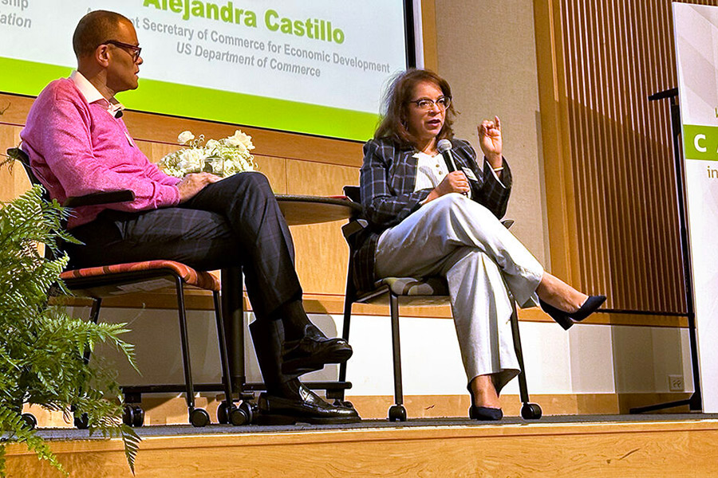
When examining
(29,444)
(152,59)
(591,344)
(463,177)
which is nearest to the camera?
(29,444)

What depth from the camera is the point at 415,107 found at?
620 centimetres

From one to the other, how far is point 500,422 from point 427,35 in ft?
14.3

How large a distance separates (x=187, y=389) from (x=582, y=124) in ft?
15.4

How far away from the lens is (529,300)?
5406 mm

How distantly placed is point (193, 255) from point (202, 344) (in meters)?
1.79

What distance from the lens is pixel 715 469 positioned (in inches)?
181

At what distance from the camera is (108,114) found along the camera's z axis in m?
5.20

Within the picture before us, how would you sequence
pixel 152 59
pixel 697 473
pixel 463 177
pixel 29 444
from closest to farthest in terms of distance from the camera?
pixel 29 444 < pixel 697 473 < pixel 463 177 < pixel 152 59

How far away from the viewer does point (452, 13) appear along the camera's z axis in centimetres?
905

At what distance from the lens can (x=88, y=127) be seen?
499cm

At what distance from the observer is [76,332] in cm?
268

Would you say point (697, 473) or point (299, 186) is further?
point (299, 186)

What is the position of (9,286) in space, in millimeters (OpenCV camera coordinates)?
(-495, 67, 2721)

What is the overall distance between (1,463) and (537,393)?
18.7ft

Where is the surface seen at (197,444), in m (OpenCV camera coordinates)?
(-0.27, 0.34, 3.20)

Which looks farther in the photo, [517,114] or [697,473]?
[517,114]

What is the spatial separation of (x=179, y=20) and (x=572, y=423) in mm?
3544

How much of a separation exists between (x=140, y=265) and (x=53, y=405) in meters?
1.97

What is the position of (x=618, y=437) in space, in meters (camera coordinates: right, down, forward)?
(0.58, 0.44, 4.30)

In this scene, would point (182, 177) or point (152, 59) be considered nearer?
point (182, 177)

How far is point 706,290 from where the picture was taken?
812cm

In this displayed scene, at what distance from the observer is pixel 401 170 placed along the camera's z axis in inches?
238
